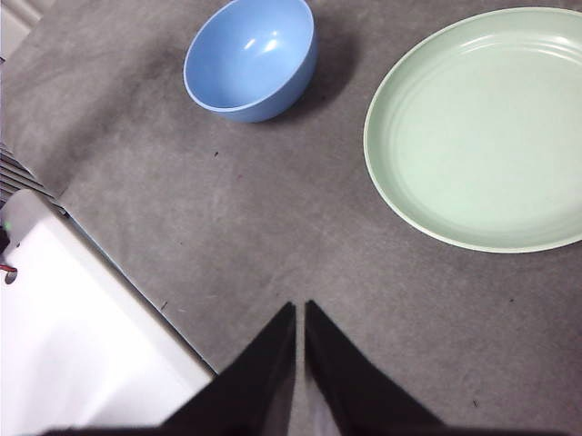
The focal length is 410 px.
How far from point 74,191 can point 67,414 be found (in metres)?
0.246

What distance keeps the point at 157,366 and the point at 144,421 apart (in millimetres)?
44

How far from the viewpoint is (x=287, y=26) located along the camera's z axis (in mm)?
418

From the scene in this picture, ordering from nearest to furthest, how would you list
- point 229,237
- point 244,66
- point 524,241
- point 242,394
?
point 242,394 < point 524,241 < point 229,237 < point 244,66

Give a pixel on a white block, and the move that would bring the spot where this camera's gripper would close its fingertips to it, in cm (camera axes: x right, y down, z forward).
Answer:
[83, 337], offset (-21.3, 9.0, 28.3)

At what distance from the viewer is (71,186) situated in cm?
49.4

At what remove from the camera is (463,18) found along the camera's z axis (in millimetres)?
373

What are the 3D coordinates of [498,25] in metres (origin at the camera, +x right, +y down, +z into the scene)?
(0.170, -0.162, 0.349)

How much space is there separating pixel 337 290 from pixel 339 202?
7.6 cm

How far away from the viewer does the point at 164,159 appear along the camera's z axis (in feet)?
1.487

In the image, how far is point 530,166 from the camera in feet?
1.000

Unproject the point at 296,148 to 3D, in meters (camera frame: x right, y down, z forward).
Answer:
(-0.001, -0.065, 0.390)

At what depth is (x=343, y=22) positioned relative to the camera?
0.426 metres

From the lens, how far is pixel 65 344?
0.411 meters

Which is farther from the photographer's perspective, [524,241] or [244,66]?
[244,66]

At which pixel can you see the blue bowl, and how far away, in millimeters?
(252,56), 447 millimeters

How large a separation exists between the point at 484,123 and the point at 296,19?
204 mm

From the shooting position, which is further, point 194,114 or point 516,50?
point 194,114

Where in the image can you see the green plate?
[482,127]

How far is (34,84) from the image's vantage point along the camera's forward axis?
2.010 feet
